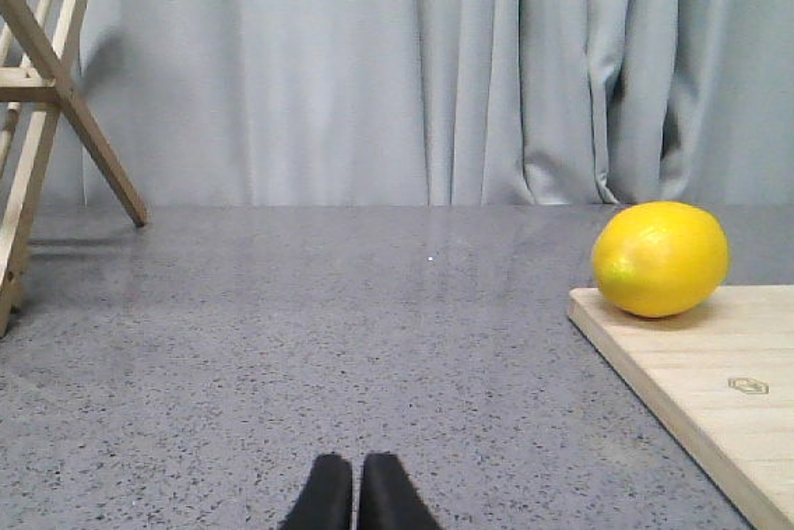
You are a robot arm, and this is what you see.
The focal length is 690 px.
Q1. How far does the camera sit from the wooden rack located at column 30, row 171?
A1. 45.7 cm

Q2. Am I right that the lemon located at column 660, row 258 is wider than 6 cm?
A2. Yes

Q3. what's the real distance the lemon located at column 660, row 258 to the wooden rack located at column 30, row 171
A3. 39.1 cm

